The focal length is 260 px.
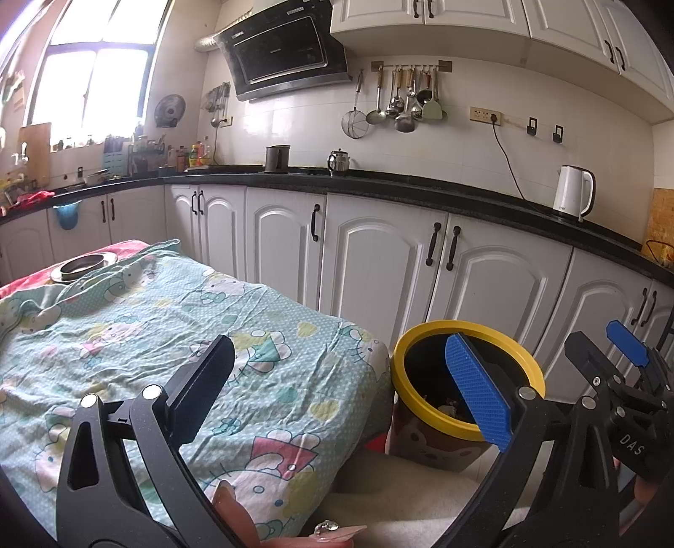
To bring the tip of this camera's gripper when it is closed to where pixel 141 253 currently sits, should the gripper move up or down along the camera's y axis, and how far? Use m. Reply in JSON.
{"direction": "up", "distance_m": 0.071}

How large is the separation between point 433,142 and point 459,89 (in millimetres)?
327

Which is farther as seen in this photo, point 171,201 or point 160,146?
point 160,146

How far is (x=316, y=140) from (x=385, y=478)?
5.054 ft

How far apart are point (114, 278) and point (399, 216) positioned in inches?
28.67

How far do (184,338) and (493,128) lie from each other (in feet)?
4.445

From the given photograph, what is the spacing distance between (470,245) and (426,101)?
0.788m

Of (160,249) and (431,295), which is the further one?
(431,295)

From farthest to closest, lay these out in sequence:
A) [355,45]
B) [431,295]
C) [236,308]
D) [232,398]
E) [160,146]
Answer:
[160,146] → [355,45] → [431,295] → [236,308] → [232,398]

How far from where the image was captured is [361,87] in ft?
3.816

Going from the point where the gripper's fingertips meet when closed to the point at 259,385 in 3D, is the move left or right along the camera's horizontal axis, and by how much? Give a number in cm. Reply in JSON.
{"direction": "left", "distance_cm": 7.9}

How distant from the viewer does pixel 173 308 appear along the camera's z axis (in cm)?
33.6

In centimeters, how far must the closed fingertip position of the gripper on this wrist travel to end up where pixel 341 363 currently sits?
17.0

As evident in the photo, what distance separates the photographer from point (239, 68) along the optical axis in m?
1.321

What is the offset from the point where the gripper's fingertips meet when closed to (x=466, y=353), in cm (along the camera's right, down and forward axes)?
(5.3, 0.0, -3.8)

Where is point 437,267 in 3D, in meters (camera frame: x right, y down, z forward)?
(0.292, -0.003, 0.720)

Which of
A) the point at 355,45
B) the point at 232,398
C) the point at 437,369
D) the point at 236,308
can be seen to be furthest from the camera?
the point at 355,45

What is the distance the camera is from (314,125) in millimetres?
1367

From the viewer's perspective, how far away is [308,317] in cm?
37.4

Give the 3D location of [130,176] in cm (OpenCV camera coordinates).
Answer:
(-156.5, -69.6, 141.1)

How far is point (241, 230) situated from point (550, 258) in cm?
115.5

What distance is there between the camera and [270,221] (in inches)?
38.78

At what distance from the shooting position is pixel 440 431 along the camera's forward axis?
27.6cm

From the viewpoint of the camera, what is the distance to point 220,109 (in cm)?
169.0

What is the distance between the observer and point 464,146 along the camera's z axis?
102.9 cm

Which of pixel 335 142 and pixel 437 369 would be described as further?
pixel 335 142

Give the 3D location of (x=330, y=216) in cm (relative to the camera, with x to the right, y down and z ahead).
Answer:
(-2.1, -17.2, 84.7)
